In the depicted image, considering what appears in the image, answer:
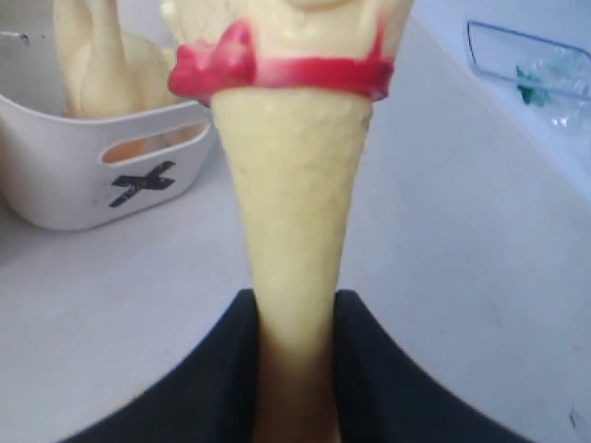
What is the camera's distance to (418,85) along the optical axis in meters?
0.670

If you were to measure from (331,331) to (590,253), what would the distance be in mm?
632

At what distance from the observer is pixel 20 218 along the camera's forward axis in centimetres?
35.7

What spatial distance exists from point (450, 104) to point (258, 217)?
25.61 inches

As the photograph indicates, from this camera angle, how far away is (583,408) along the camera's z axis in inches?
18.45

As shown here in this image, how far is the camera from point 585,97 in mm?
774

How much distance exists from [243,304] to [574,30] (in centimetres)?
113.3

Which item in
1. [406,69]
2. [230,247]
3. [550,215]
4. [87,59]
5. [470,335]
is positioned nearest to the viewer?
[87,59]

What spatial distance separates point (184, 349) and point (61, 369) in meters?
0.082

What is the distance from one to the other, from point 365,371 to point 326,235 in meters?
0.027

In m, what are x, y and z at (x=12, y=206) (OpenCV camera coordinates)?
(-0.207, -0.011, 0.343)

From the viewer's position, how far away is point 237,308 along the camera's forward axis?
98 millimetres

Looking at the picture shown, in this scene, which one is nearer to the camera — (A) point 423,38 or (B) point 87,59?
(B) point 87,59

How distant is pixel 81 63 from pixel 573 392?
52.5 cm

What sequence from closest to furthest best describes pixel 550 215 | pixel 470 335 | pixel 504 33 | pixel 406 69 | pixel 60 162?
pixel 60 162
pixel 470 335
pixel 550 215
pixel 406 69
pixel 504 33

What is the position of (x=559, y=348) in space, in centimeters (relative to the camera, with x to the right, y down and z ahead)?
(27.5, 13.2, 49.9)

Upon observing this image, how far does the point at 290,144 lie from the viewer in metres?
0.082

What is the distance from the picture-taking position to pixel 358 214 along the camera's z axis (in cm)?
49.9

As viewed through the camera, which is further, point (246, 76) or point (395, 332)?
point (395, 332)

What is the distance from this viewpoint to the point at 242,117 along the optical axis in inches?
3.23

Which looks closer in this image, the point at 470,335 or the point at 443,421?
the point at 443,421

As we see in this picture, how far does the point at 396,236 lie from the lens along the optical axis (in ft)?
1.656

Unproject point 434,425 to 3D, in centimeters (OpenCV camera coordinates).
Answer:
(1.9, 2.8, 6.5)
